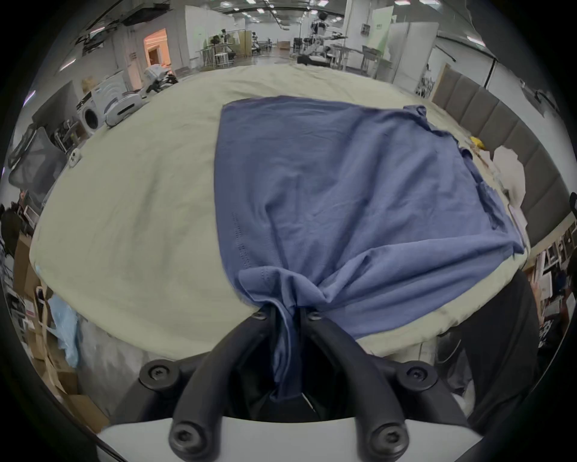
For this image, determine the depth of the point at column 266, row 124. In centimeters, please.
Approximately 22.8 centimeters.
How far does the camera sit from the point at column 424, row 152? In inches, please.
Somewhere near 8.7 inches.
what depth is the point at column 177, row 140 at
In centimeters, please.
20.6 centimeters or so.
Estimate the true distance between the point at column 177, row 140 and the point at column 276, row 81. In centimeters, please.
Straight line: 38.2 centimeters.
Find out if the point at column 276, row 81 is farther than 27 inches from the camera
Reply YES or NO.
NO
